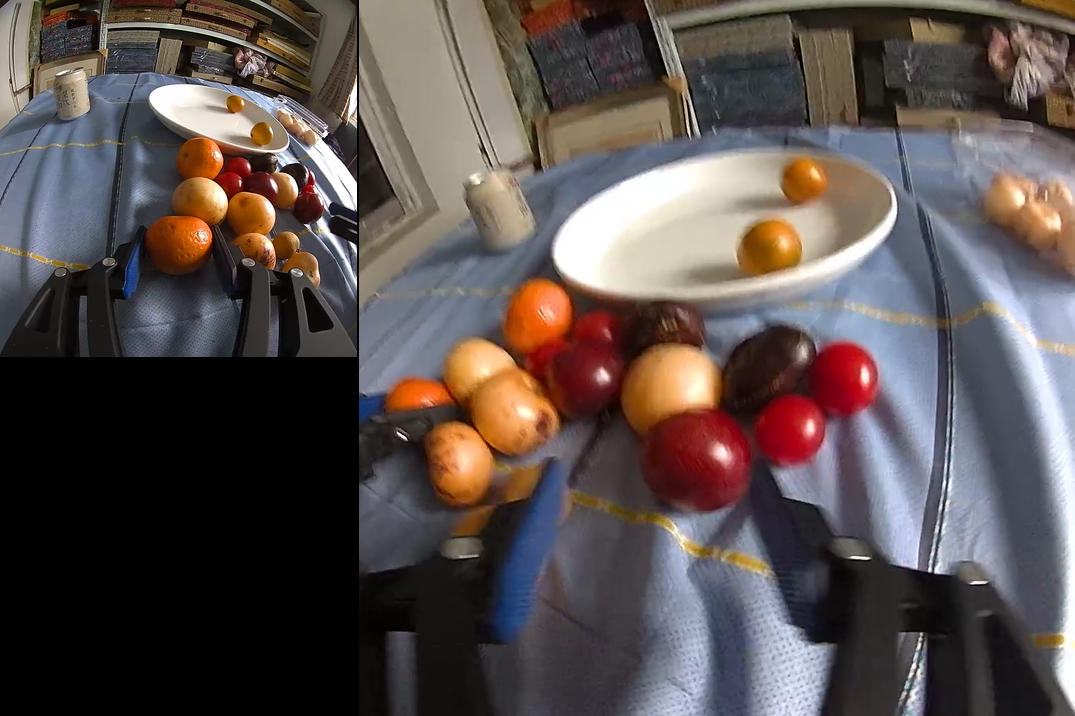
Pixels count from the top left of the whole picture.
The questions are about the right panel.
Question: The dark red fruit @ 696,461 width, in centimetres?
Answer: I'd say 3.9 centimetres.

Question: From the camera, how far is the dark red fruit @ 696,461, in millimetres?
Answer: 141 millimetres, roughly.

